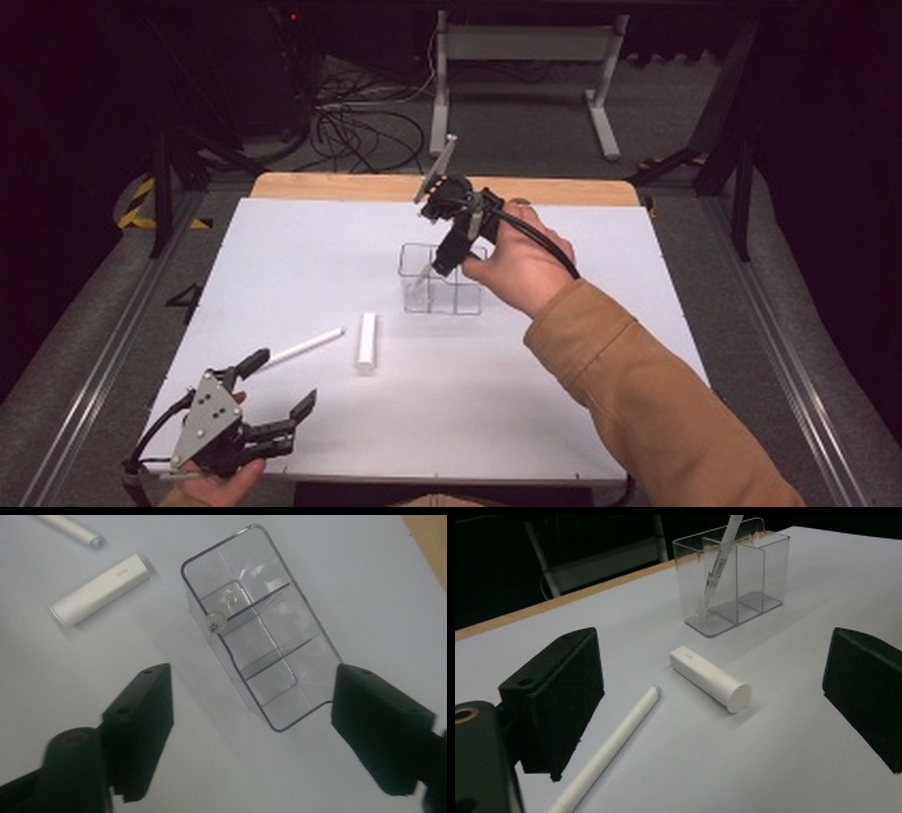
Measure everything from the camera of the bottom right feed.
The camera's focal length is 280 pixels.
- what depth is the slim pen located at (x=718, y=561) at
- 287 millimetres.
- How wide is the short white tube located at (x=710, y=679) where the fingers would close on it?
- 23 millimetres.
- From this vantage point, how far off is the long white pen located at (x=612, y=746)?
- 212 millimetres.
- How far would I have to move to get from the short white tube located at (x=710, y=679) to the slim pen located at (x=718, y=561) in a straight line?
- 124 millimetres.
